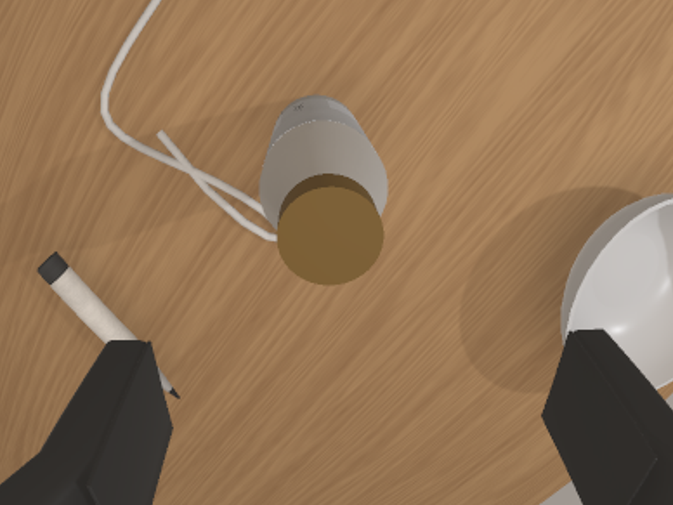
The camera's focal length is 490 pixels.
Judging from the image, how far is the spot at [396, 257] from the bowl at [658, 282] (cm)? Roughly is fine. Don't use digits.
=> Twenty-one centimetres.
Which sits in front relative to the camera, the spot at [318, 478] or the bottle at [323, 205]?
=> The bottle at [323, 205].
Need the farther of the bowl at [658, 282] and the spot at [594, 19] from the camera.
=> The bowl at [658, 282].
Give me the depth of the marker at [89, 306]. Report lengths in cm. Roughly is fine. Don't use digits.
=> Twenty-eight centimetres.
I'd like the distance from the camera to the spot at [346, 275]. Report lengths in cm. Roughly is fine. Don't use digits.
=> Fourteen centimetres.
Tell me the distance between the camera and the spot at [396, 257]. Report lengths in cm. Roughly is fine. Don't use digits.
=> Thirty centimetres.
